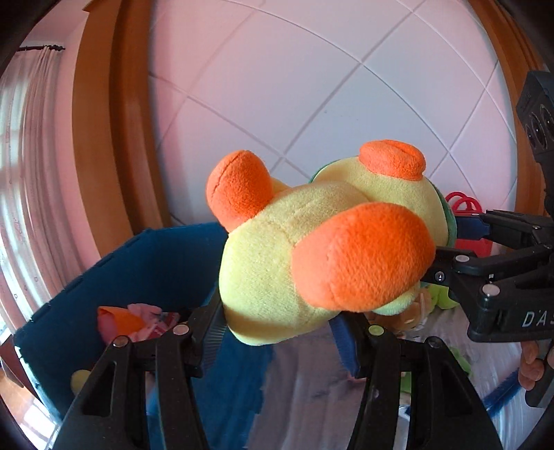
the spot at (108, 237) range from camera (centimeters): 58
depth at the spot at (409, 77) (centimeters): 45
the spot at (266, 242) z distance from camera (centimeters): 9
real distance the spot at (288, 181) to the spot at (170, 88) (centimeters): 52
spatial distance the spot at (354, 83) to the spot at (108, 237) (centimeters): 95
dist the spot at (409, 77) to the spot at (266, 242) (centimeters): 77
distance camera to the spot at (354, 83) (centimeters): 49
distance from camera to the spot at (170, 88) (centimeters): 52
